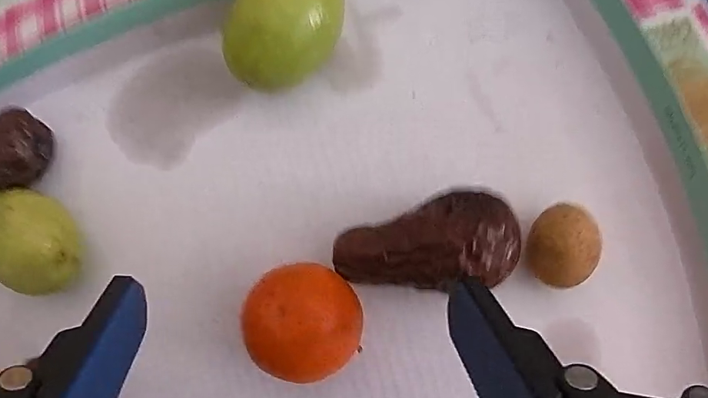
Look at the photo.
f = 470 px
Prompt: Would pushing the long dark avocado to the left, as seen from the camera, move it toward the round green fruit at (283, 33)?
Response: Yes.

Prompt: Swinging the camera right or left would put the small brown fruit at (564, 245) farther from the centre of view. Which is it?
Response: Left.

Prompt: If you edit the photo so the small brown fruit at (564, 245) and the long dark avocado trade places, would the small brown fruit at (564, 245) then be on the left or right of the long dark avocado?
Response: Left.

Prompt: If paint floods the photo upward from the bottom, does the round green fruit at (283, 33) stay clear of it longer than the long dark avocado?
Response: Yes.

